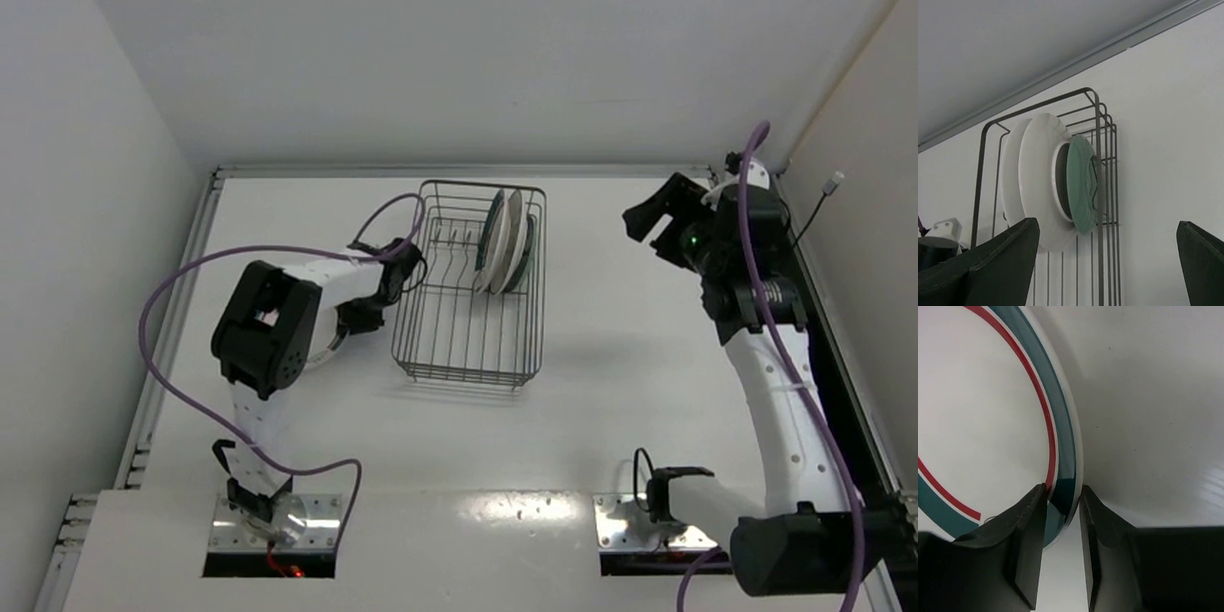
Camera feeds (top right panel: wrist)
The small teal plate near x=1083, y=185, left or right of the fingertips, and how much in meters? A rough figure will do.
left by 0.03 m

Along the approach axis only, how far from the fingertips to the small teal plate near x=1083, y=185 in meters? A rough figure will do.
0.18 m

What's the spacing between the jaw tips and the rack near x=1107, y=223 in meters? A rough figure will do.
0.33 m

